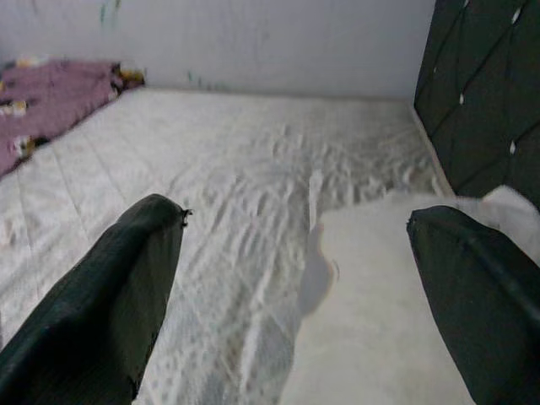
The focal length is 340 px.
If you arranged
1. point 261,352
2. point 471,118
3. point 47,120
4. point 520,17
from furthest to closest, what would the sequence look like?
point 47,120 → point 471,118 → point 520,17 → point 261,352

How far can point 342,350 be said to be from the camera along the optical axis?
1.104 feet

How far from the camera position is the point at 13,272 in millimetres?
617

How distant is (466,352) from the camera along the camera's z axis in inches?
3.03

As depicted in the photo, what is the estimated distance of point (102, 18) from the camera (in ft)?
4.348

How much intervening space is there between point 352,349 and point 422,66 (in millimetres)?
1076

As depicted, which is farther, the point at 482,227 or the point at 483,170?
the point at 483,170

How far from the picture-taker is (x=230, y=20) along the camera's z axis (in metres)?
1.232

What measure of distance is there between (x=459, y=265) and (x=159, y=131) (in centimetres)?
110.9

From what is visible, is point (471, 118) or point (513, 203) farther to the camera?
point (471, 118)

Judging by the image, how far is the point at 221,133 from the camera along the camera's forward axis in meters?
1.062

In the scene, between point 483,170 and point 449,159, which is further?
point 449,159

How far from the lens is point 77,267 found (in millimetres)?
65

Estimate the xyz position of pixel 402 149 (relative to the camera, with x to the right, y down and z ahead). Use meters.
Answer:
(0.364, -0.133, 0.953)

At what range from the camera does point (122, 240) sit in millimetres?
70

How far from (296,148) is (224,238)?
0.400 meters

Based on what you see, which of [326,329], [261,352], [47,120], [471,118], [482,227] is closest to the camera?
[482,227]

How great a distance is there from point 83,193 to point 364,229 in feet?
2.184

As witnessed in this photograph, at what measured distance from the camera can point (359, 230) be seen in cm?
49.5

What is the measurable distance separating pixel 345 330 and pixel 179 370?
9.96 inches

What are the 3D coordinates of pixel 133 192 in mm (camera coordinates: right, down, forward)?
(-324, -12, 814)

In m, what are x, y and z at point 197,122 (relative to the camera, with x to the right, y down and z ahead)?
(-0.243, -0.246, 1.132)

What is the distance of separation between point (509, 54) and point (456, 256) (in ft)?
2.286
